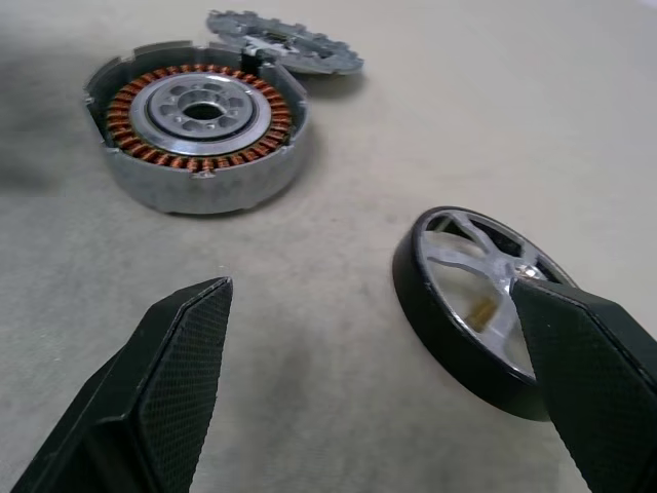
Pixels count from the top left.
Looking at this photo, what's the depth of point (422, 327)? 10.8 cm
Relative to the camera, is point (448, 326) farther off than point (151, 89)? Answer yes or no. no
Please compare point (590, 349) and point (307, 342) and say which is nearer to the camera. point (590, 349)
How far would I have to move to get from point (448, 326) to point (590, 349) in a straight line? 3.7 cm
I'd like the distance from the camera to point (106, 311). 11.9 cm
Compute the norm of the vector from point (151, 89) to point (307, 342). 11.4 cm
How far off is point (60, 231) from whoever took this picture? 13.2 cm
